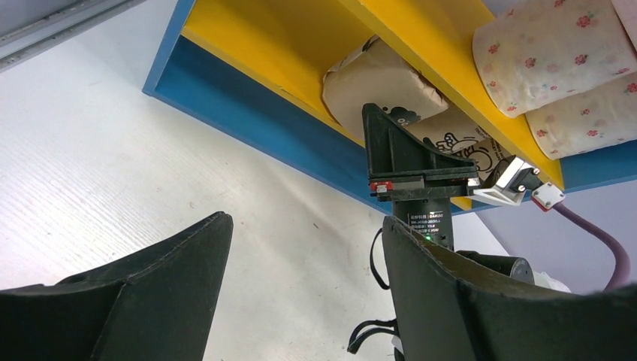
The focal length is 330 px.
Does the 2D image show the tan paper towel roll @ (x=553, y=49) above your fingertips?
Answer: yes
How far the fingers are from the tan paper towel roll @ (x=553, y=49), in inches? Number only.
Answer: 12.2
